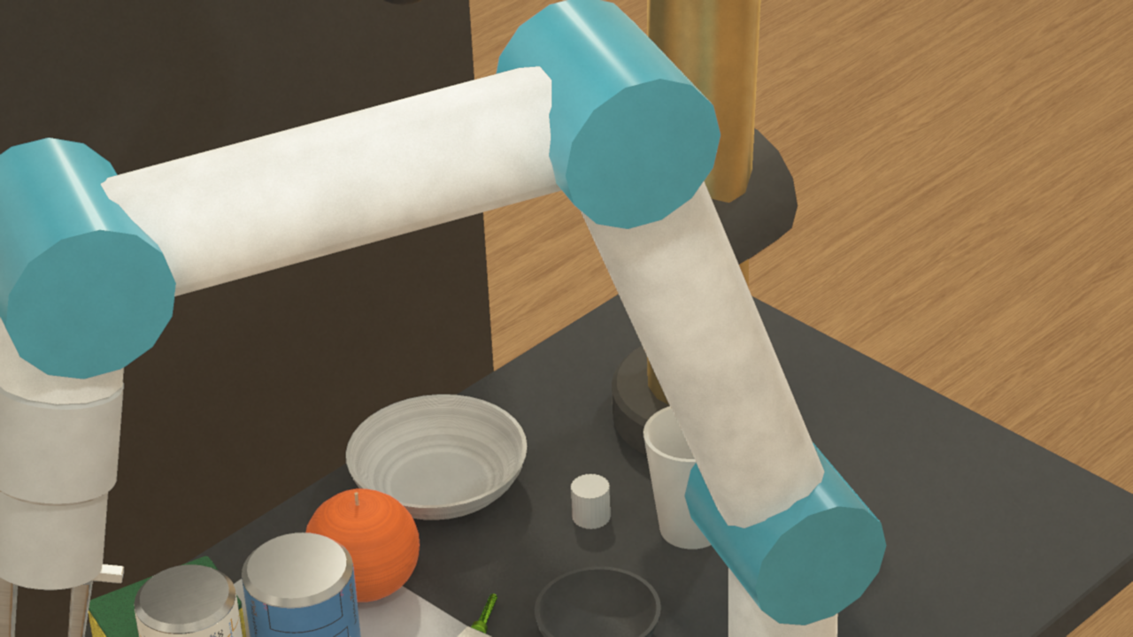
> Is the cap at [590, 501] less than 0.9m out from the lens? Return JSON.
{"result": false}
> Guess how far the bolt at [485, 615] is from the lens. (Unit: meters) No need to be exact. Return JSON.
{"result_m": 1.9}
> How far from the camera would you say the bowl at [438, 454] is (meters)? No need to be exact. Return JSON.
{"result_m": 2.1}
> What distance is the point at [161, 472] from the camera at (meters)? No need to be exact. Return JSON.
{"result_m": 2.3}
